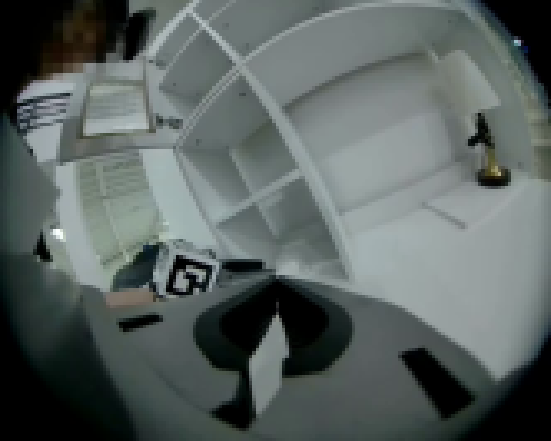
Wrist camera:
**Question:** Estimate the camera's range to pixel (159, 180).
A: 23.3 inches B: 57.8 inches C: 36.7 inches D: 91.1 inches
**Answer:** C

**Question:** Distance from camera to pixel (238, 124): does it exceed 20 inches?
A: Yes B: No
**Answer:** B

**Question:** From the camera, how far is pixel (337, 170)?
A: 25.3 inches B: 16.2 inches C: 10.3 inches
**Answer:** B

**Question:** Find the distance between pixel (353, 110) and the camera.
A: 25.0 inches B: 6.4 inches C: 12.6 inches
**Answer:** C

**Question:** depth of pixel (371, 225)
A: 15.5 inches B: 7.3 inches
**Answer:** A

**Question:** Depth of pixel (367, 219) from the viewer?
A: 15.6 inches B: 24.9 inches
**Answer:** A

